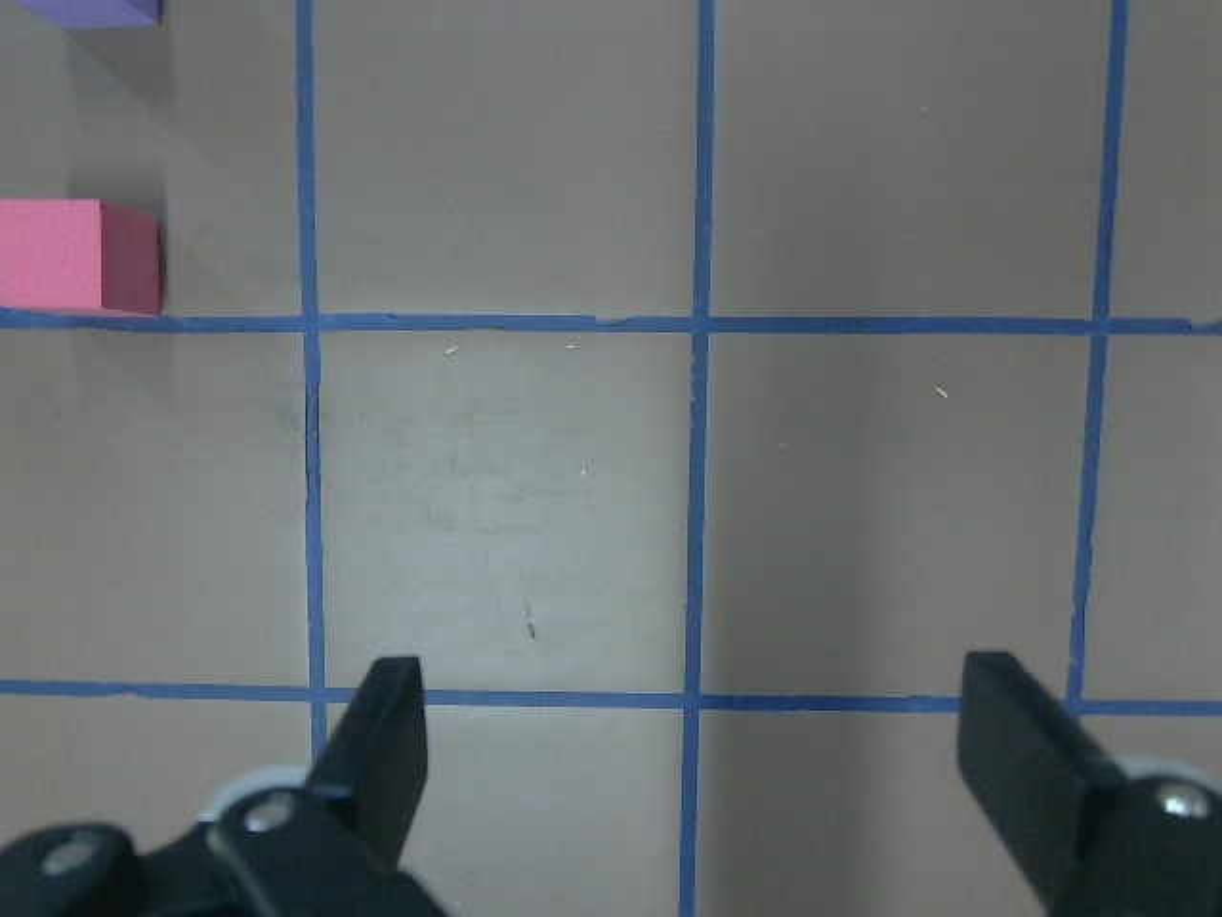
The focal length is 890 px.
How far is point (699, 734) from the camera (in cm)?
56.7
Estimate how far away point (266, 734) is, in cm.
57.3
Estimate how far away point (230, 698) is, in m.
0.571
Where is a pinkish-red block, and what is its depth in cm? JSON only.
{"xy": [79, 255], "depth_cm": 48.5}
